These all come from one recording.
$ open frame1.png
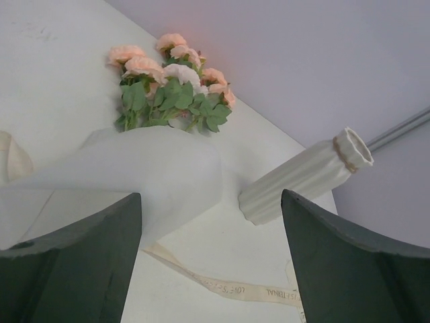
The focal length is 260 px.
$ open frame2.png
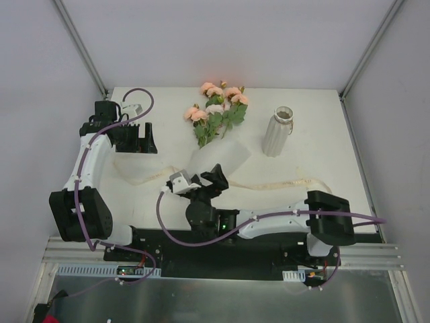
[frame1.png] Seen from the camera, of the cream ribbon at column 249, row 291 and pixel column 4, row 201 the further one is the cream ribbon at column 249, row 291.
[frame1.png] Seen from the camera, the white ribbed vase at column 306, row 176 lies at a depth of 42.2 cm.
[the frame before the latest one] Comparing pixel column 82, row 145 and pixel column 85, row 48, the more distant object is pixel column 85, row 48.
